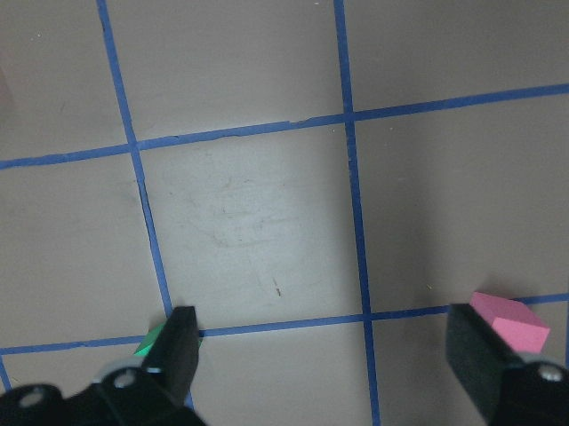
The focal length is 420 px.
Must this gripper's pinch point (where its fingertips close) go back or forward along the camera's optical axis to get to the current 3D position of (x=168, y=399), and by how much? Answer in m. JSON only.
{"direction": "back", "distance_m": 0.072}

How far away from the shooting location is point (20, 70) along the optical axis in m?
0.441

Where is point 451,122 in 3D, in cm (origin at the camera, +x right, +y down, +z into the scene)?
(16.8, -9.4, 43.7)

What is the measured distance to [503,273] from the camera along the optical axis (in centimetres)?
47.7

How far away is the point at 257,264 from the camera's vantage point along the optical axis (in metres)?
0.487

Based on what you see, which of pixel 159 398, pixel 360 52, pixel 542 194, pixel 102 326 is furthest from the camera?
pixel 102 326

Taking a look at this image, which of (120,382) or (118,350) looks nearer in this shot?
(120,382)

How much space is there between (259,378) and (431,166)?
33.3 centimetres

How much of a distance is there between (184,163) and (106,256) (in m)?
0.150

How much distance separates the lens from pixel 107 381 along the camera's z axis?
0.097 m

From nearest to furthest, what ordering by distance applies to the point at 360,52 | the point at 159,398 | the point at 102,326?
the point at 159,398, the point at 360,52, the point at 102,326

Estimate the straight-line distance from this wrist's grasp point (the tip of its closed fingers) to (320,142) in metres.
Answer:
0.311

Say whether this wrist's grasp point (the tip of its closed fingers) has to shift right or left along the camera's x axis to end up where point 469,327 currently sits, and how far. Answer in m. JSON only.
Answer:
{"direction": "right", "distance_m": 0.042}

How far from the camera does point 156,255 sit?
0.489 meters

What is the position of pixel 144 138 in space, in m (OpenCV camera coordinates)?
(-0.161, -0.081, 0.454)

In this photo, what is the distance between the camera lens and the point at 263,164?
45.7cm

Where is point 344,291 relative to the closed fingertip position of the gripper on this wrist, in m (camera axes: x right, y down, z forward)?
(0.051, 0.056, 0.332)

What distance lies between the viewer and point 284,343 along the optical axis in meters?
0.512

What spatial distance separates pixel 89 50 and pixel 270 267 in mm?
305

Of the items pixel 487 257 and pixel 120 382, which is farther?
pixel 487 257

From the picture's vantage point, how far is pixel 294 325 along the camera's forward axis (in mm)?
505

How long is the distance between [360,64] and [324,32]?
0.048 metres

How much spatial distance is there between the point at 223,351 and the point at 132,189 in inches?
8.90

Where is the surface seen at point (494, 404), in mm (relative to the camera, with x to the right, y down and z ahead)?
(48, 46, 99)

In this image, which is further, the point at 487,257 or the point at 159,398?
the point at 487,257

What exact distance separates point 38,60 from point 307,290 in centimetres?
38.6

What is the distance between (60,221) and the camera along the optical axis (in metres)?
0.483
